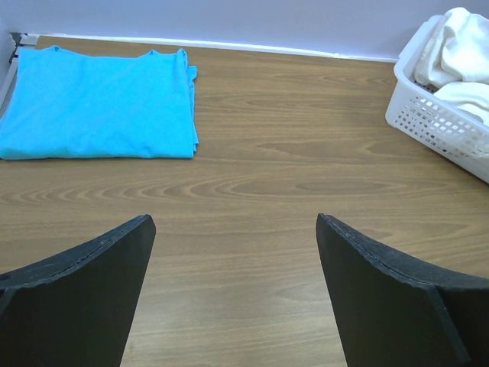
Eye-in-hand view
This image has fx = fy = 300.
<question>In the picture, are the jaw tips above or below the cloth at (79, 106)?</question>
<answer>below</answer>
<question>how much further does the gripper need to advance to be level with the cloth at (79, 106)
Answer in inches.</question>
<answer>10.8 in</answer>
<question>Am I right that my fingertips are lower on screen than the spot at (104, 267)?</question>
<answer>no</answer>
